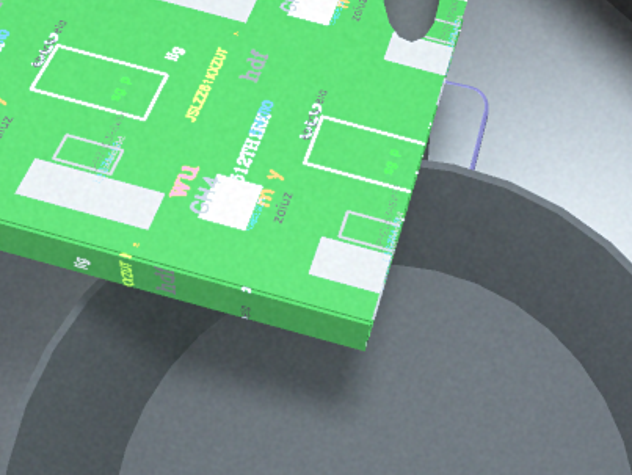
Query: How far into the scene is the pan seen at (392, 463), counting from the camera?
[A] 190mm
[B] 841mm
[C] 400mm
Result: [C]
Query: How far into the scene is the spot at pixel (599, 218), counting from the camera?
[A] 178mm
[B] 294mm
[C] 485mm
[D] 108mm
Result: [C]
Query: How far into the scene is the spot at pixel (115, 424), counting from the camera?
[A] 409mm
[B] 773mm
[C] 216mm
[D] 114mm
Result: [A]
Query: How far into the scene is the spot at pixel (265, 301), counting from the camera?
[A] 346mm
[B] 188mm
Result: [A]
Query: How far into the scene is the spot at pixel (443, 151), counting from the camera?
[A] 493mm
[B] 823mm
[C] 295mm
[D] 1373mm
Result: [A]
